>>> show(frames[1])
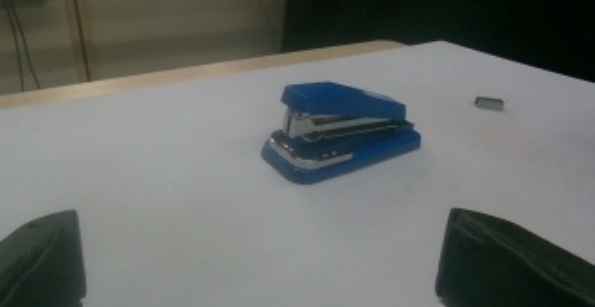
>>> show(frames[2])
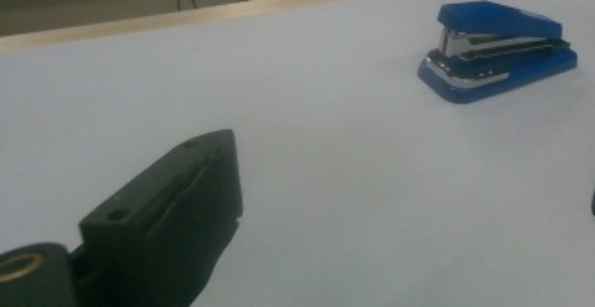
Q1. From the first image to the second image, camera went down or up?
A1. down

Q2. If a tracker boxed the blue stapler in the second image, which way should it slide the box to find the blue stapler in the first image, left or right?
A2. left

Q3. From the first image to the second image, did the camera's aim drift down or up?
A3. down

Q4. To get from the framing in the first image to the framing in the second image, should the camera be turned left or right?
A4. left

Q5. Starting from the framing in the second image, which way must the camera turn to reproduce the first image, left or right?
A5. right

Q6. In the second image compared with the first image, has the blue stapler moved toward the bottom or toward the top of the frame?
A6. toward the top

